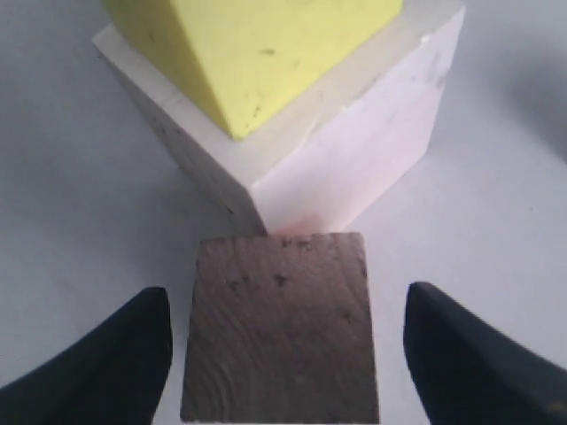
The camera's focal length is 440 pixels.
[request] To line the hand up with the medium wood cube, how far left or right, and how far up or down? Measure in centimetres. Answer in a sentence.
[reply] Shift 0.2 cm left and 0.0 cm down.
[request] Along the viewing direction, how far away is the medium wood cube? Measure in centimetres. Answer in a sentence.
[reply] It's about 11.6 cm away.
